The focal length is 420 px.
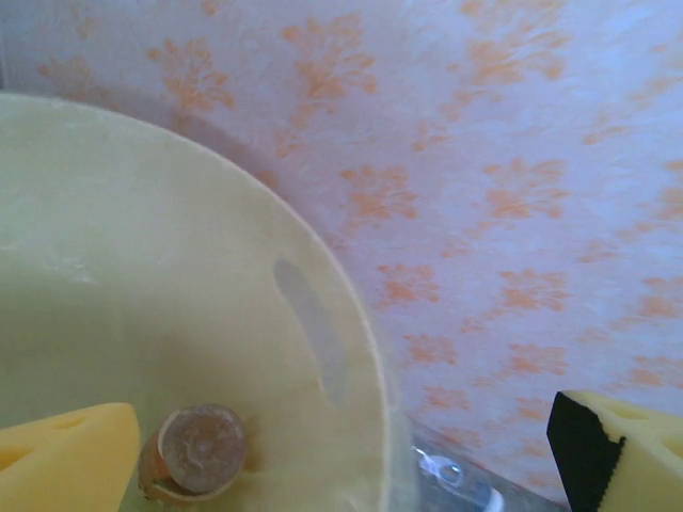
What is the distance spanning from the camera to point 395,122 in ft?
0.824

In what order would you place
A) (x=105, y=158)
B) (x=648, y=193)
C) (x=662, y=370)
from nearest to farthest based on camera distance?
(x=105, y=158), (x=648, y=193), (x=662, y=370)

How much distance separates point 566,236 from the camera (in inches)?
10.92

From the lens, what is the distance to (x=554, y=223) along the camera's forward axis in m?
0.272

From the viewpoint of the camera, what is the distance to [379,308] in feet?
1.258

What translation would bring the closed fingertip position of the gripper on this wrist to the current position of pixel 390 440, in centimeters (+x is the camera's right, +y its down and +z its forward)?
(2.2, 4.5, 8.8)

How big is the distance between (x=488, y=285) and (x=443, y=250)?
0.162 feet

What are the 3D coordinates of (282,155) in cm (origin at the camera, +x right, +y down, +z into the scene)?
(-3.7, -7.0, 29.0)

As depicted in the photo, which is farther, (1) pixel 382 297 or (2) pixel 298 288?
(1) pixel 382 297

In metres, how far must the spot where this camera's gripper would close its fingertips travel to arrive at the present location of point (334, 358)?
0.123

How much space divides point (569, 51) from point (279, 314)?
0.655 feet

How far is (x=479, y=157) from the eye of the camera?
0.253 m

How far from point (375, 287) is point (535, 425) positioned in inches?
10.28

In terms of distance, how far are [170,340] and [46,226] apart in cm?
10.2

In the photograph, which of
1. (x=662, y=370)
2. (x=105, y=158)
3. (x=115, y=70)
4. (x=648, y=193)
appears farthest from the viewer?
(x=662, y=370)

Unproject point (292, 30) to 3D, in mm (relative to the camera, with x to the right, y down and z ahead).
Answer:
(-24, -124, 228)

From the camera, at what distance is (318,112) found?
0.260 meters

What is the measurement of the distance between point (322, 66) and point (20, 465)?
227mm

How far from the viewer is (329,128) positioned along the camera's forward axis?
0.874 feet

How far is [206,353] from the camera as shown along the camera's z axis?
276 millimetres

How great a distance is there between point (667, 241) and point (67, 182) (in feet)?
1.152

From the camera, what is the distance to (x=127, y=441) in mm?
92

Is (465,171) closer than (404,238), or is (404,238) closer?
(465,171)

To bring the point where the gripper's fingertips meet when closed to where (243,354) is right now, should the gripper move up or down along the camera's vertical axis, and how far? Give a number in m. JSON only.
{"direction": "down", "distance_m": 0.027}

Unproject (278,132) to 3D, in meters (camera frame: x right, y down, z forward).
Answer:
(-0.039, -0.082, 0.278)

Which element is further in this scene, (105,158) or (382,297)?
(382,297)

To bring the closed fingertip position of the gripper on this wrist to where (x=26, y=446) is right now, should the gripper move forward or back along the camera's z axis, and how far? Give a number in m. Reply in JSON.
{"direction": "back", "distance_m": 0.022}
